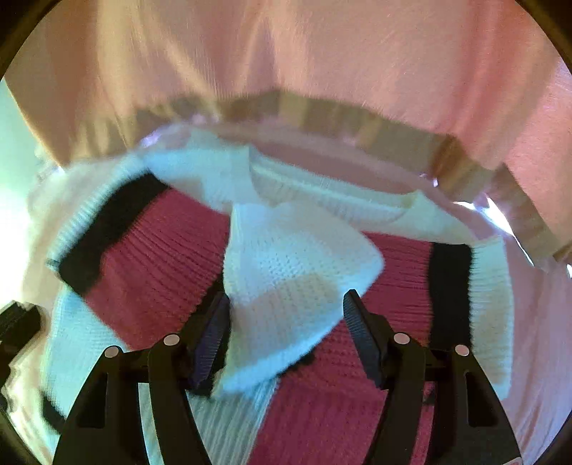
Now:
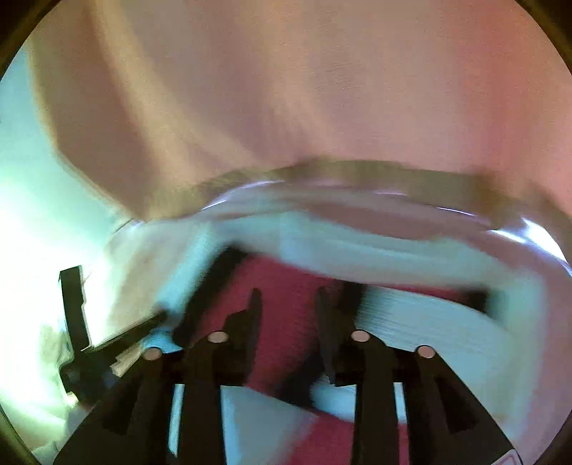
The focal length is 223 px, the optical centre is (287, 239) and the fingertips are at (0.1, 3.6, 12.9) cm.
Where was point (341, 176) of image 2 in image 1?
[297, 115]
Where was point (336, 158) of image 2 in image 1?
[297, 93]
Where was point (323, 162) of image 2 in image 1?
[282, 97]
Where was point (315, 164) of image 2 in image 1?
[273, 97]
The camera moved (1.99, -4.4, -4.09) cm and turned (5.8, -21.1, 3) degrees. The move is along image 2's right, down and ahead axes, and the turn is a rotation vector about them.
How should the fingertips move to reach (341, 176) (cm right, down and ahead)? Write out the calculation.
In image 1: (297, 115)
Lens distortion: too large to triangulate
Estimated depth ≈ 26.6 cm
Right of the camera ≈ 6.7 cm
Down from the camera ≈ -7.9 cm
From the fingertips = (right, down, depth) - fingertips = (6.7, -7.9, 26.6) - (0.1, 3.6, 12.9) = (6.6, -11.5, 13.7) cm
Would the fingertips close on that exact spot? no
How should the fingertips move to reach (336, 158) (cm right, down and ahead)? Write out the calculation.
In image 1: (297, 93)
Lens distortion: too large to triangulate
Estimated depth ≈ 24.0 cm
Right of the camera ≈ 5.6 cm
Down from the camera ≈ -9.3 cm
From the fingertips = (right, down, depth) - fingertips = (5.6, -9.3, 24.0) - (0.1, 3.6, 12.9) = (5.5, -12.9, 11.1) cm
Would the fingertips close on that exact spot? no
